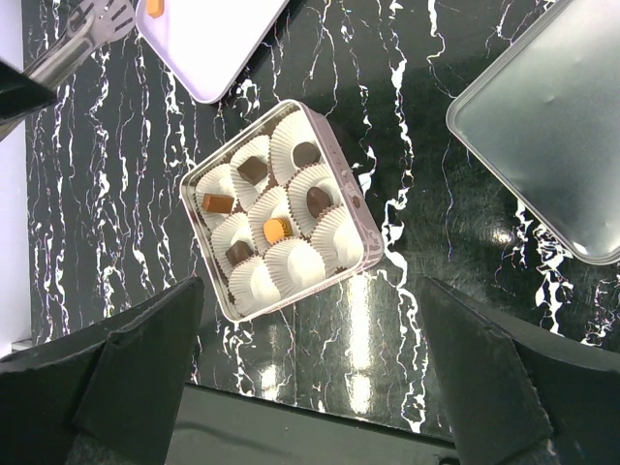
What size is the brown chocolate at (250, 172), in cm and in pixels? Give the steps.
True span ~ 2.9 cm
Opposite edges: (244, 179), (262, 161)
Apparent span = sqrt((262 - 244)**2 + (179 - 161)**2) = 25 px
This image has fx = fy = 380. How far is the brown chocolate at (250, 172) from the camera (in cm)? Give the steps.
Depth = focal length * true span / apparent span = 380 * 2.9 / 25 = 44.1 cm
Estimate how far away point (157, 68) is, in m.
0.540
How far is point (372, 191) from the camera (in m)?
0.392
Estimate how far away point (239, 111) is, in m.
0.471
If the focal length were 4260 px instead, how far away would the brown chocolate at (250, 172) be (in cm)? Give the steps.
Depth = focal length * true span / apparent span = 4260 * 2.9 / 25 = 494.2 cm
